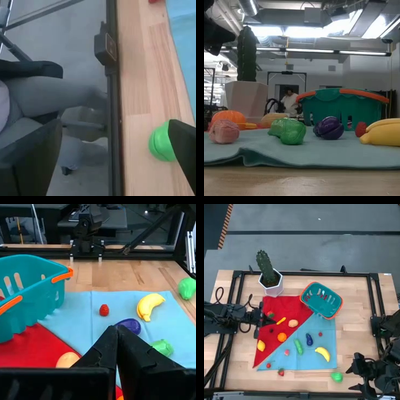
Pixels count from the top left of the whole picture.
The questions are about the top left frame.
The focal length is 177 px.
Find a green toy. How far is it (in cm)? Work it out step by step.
Position in the image: (162, 143)
Edges: (157, 127), (163, 160)
Size in pixels = √((163 - 157)² + (160 - 127)²) = 34 px
True size ≈ 4.6 cm
Depth = focal length · true size / size in pixels = 177 · 4.6 / 34 = 23.9 cm
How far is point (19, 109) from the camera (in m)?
0.708
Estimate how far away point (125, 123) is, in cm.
31.1
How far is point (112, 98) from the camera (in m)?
0.337
